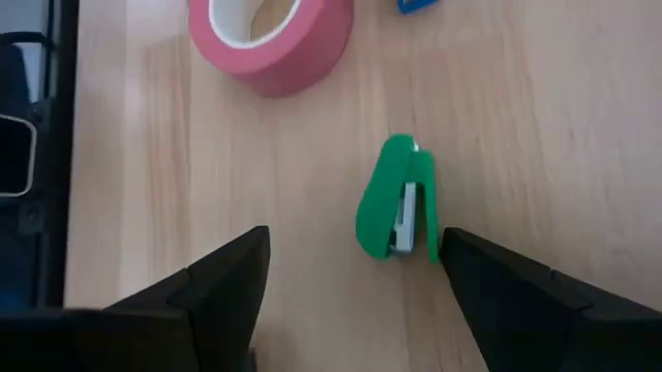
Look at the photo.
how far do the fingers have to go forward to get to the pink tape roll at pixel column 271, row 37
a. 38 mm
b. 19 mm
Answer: b
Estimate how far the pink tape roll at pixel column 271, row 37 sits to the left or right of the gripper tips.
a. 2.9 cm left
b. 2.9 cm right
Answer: a
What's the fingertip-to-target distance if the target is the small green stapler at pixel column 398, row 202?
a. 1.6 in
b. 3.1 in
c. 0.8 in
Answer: c
